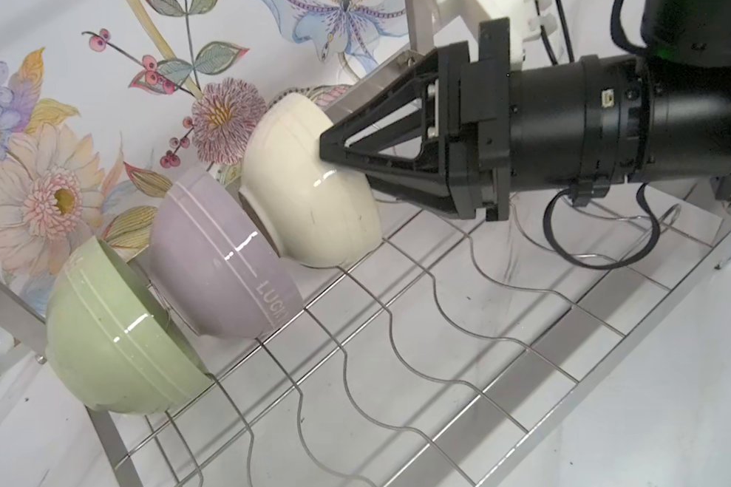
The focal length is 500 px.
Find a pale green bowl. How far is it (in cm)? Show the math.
Pixel: (120, 353)
Opposite edges: (59, 274), (161, 410)
Span in the image = sqrt((161 - 59)^2 + (410 - 274)^2) = 170 px
Actual span ≈ 9.4 cm
Distance from the camera = focal length * actual span / span in the image = 500 * 9.4 / 170 = 27.6 cm
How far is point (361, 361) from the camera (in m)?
0.359
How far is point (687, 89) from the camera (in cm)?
20.9
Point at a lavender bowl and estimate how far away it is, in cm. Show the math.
Pixel: (213, 264)
Opposite edges: (163, 204), (271, 330)
Span in the image = sqrt((271 - 163)^2 + (330 - 204)^2) = 166 px
Actual span ≈ 9.7 cm
Distance from the camera = focal length * actual span / span in the image = 500 * 9.7 / 166 = 29.2 cm
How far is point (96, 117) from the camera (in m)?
0.455
